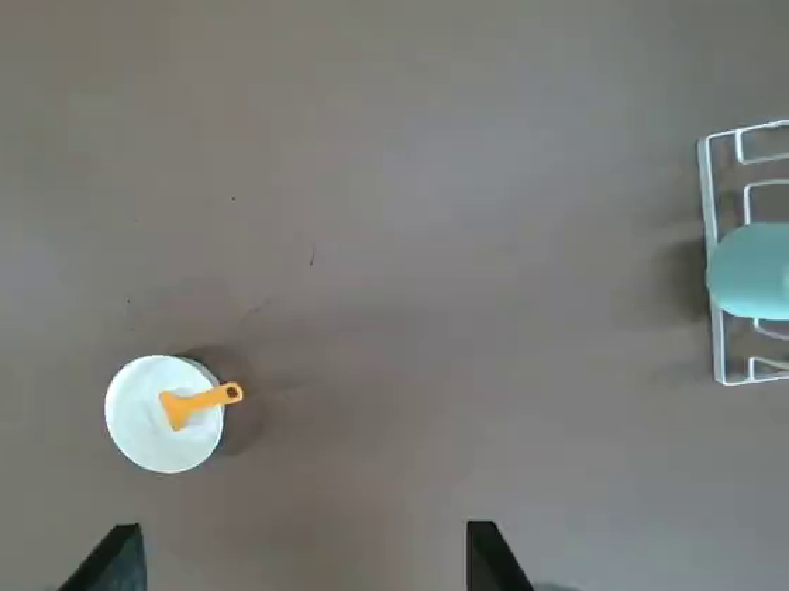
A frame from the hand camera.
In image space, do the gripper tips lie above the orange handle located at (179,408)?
no
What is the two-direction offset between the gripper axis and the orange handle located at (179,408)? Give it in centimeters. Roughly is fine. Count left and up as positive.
16, -7
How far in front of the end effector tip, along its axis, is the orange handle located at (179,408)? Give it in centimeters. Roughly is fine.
39
